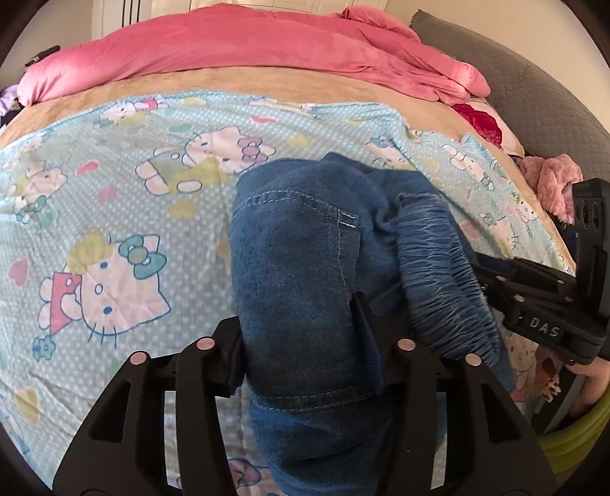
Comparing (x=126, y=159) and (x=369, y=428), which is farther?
(x=126, y=159)

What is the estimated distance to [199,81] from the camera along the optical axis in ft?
1.022

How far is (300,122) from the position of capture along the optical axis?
257mm

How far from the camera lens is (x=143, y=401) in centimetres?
4.5

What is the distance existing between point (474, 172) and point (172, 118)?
492 millimetres

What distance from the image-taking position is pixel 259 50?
1.284 feet

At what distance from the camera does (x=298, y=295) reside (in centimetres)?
9.3

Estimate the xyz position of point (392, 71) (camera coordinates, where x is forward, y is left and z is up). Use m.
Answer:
(0.609, -0.306, 0.597)

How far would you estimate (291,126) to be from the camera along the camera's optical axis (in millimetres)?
249

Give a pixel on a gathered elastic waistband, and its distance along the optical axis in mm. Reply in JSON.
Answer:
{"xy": [438, 275], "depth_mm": 110}

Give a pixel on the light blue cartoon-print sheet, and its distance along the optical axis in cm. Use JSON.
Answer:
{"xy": [115, 198], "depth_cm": 14.8}

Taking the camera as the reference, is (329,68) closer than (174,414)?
No

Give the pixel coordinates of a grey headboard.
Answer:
[541,99]

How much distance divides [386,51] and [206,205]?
98.7cm

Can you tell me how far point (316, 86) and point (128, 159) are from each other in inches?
14.72

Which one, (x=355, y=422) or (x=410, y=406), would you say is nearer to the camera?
(x=410, y=406)

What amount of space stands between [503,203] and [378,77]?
0.530 meters

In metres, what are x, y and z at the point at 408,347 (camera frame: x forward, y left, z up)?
(0.071, -0.036, -0.036)

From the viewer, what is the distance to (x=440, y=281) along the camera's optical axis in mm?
107

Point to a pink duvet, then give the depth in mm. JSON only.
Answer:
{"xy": [248, 46], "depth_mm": 376}

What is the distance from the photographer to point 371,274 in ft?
0.394
